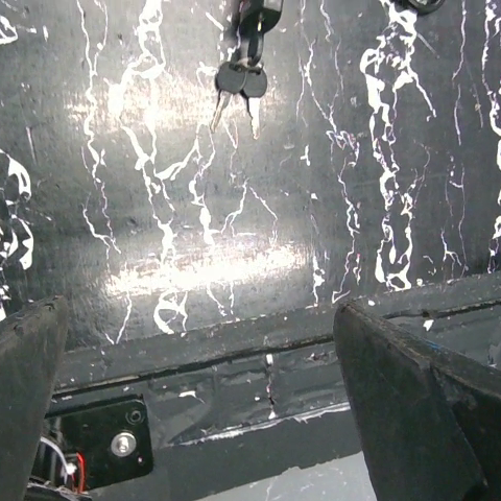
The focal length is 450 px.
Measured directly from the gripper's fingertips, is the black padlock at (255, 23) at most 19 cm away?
no
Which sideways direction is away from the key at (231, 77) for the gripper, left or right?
left
